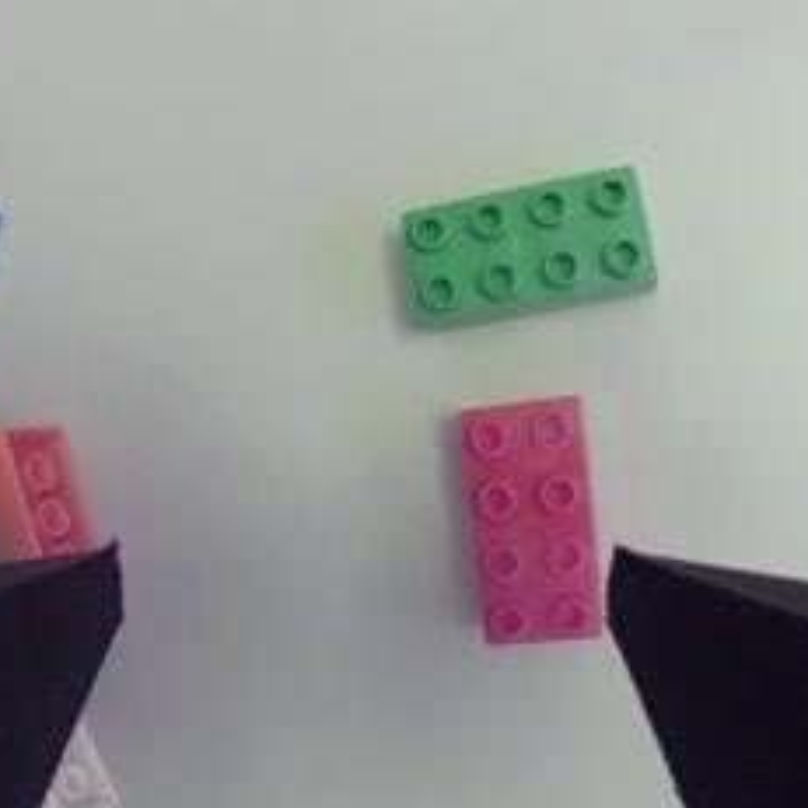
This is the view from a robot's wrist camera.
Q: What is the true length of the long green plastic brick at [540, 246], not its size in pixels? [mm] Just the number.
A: 62
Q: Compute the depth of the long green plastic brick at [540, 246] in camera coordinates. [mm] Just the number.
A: 198
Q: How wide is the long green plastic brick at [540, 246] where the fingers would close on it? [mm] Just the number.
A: 32
